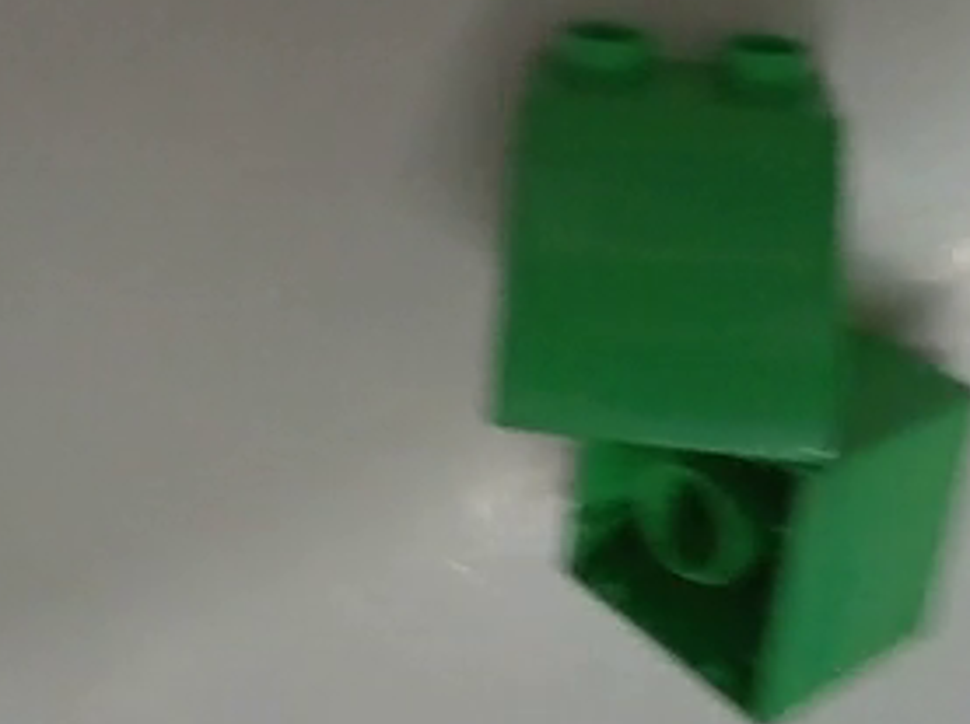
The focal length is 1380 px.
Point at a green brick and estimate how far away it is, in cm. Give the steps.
Pixel: (779, 578)
Edges: (617, 610), (961, 463)
Size in pixels = √((961 − 617)² + (610 − 463)²) = 374 px
Physical size ≈ 4.1 cm
Depth = focal length × physical size / size in pixels = 1380 × 4.1 / 374 = 15.1 cm
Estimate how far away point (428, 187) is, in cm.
15.7
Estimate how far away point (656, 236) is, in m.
0.13
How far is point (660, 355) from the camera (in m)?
0.13
